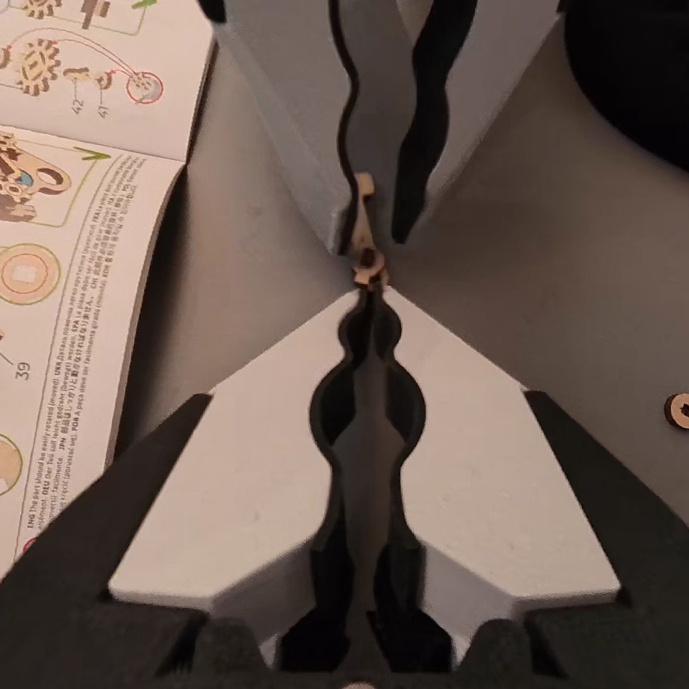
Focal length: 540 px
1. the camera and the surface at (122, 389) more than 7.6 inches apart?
No
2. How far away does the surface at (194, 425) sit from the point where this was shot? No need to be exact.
4 inches
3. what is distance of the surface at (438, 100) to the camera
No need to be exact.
5 inches
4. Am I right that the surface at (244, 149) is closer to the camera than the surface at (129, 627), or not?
No
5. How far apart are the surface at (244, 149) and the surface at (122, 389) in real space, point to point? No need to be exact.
3 inches
